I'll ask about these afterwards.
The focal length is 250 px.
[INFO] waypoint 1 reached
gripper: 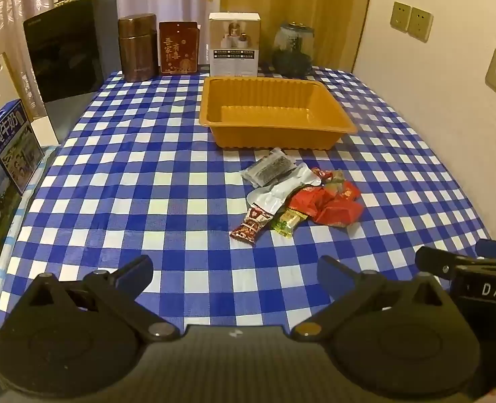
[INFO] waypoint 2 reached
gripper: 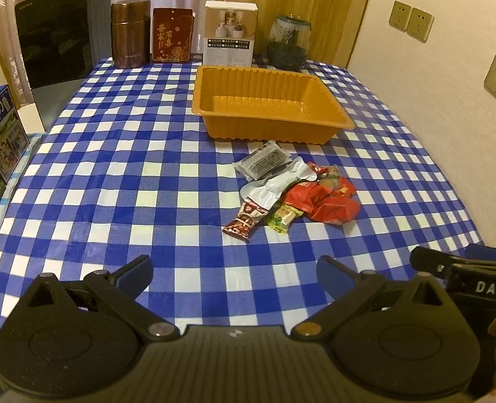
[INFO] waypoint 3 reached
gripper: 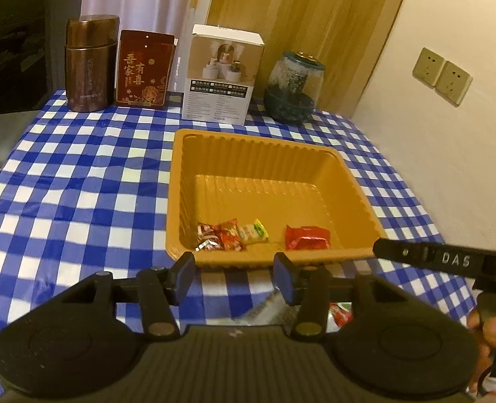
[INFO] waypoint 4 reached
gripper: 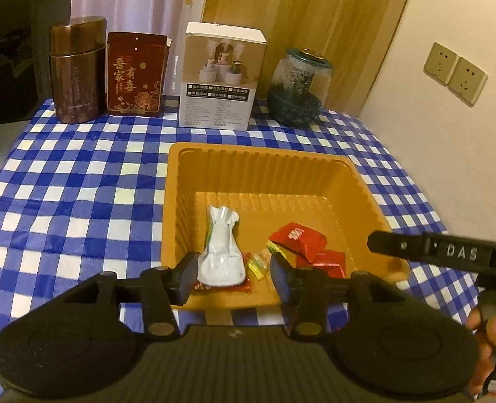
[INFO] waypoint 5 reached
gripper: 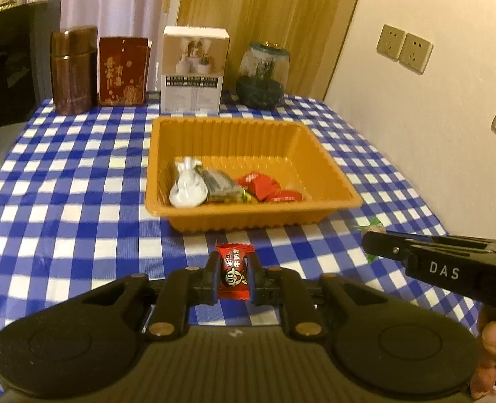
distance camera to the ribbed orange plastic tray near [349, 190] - 33.1 cm
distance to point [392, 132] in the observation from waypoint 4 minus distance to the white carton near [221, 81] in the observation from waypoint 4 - 19.4 cm
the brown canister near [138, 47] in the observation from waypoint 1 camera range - 53.6 cm
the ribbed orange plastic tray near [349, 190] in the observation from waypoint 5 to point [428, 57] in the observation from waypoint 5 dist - 43.2 cm
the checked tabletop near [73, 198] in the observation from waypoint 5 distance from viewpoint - 28.8 cm
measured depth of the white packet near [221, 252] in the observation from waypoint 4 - 25.3 cm
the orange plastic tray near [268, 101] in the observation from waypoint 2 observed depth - 52.4 cm
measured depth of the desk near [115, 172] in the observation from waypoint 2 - 32.8 cm
